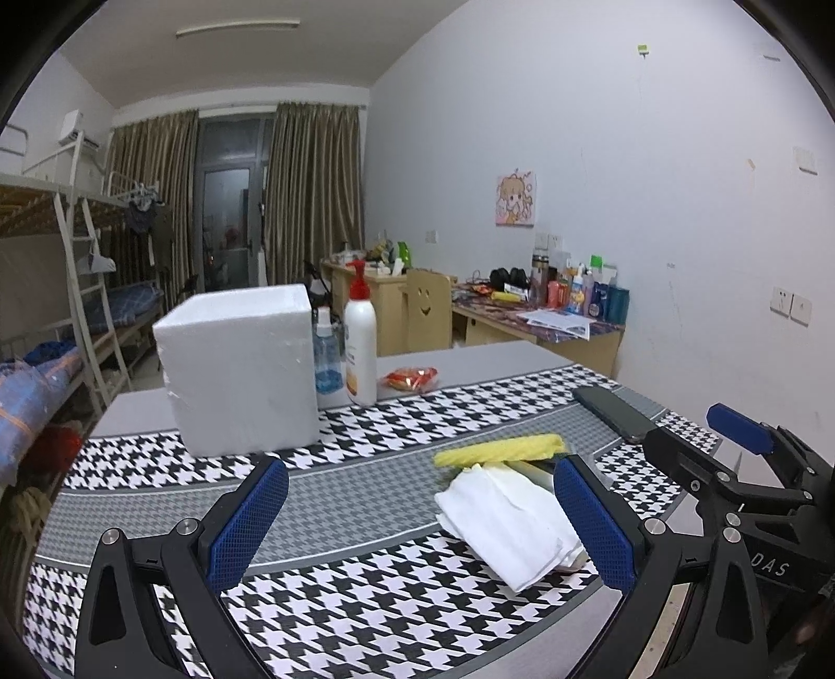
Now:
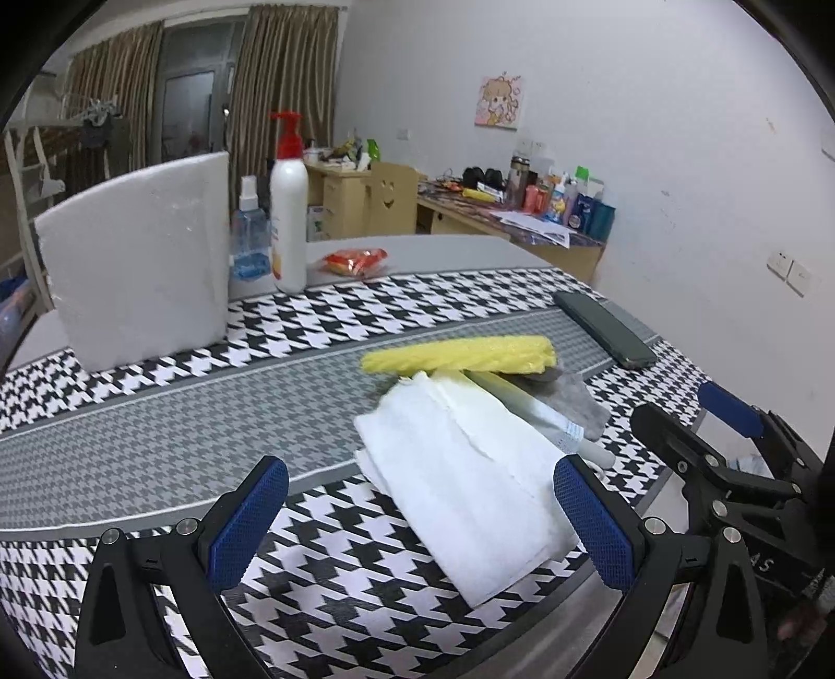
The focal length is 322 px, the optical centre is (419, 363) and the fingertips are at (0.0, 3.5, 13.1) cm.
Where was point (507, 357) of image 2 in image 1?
[529, 450]
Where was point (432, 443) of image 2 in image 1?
[486, 506]
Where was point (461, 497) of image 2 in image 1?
[506, 534]
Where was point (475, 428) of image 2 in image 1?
[513, 494]
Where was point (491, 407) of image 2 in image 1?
[522, 482]
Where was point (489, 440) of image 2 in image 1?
[522, 500]
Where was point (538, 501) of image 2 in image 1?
[552, 530]
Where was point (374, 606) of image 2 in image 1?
[451, 609]
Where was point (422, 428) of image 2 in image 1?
[479, 497]
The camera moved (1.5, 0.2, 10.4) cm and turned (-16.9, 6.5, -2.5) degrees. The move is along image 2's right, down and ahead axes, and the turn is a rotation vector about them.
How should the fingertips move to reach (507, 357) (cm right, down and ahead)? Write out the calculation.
Match in image 1: (529, 450)
Lens distortion: too large to triangulate
Depth by eye: about 17.8 cm
Right of the camera: about 5.0 cm
Down from the camera: about -0.4 cm
Offset = (right, down, depth) - fingertips = (5.0, -0.4, 17.8) - (0.0, 3.5, 13.1) = (5.0, -3.9, 4.7) cm
Would closing now pinch that exact spot? no
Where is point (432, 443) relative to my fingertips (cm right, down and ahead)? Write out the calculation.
Match in image 1: (486, 506)
Lens distortion: too large to triangulate
Depth by eye: about 14.5 cm
Right of the camera = (x - centre x) * depth / focal length = (432 - 419) * 14.5 / 322 = 0.6 cm
Down from the camera = (y - centre y) * depth / focal length = (443 - 363) * 14.5 / 322 = 3.6 cm
Offset = (right, down, depth) - fingertips = (0.6, 3.6, 14.5) - (0.0, 3.5, 13.1) = (0.6, 0.1, 1.4) cm
Would closing now pinch that exact spot? maybe
